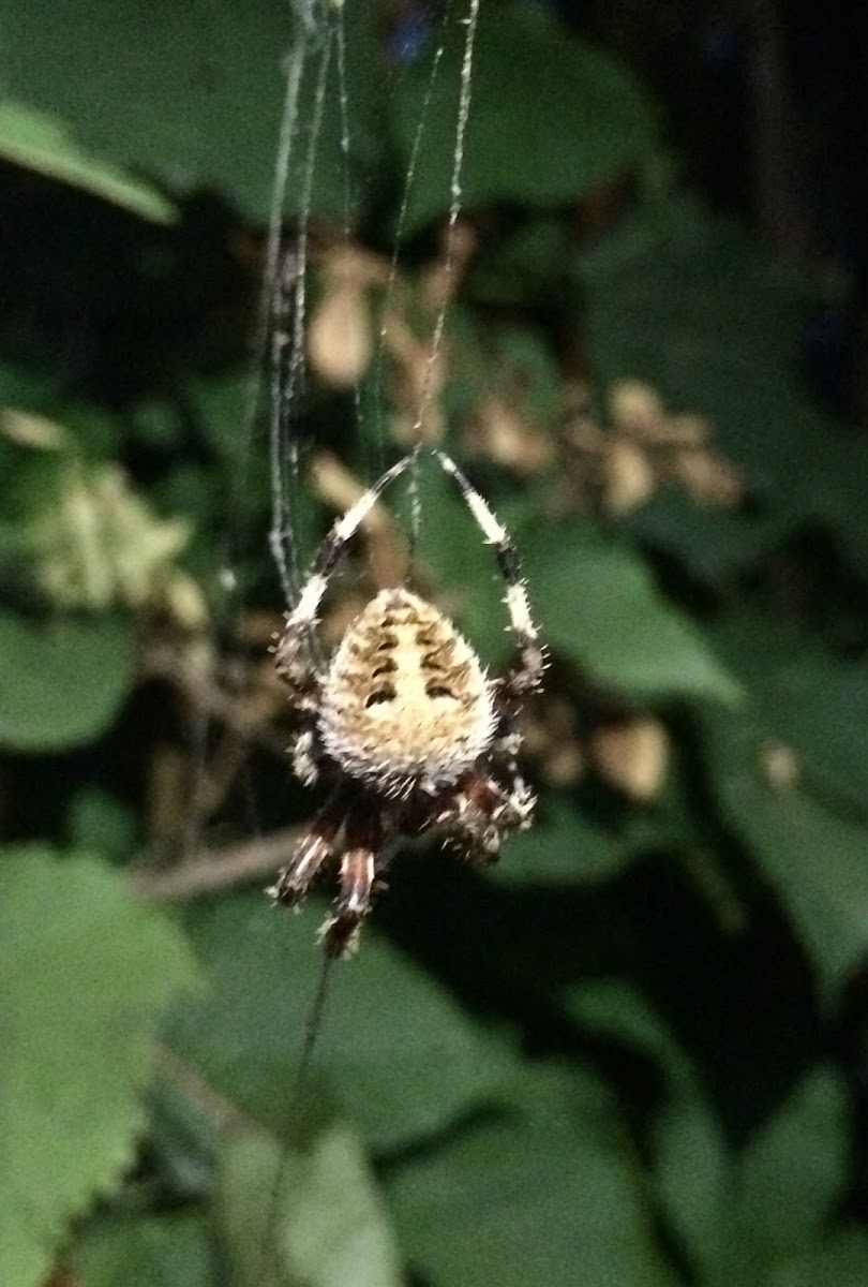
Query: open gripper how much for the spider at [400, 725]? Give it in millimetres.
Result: 15
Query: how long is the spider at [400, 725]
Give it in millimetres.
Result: 32
